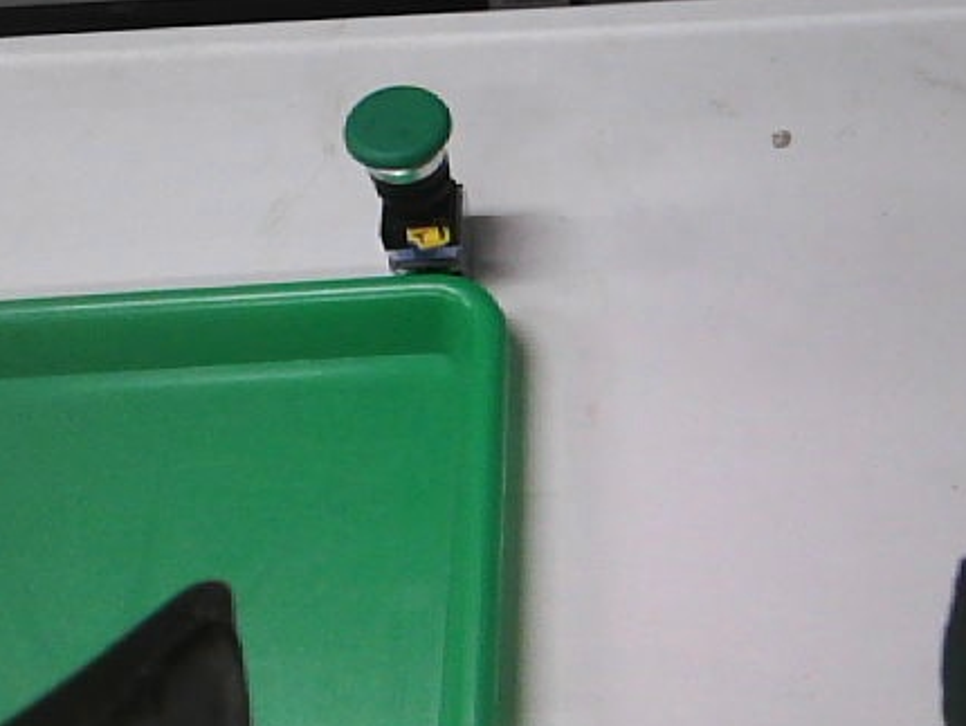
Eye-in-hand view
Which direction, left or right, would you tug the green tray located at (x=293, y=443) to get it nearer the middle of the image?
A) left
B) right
B)
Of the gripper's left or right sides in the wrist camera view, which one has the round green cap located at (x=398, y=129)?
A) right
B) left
B)
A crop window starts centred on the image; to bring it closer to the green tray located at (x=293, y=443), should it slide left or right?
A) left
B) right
A)
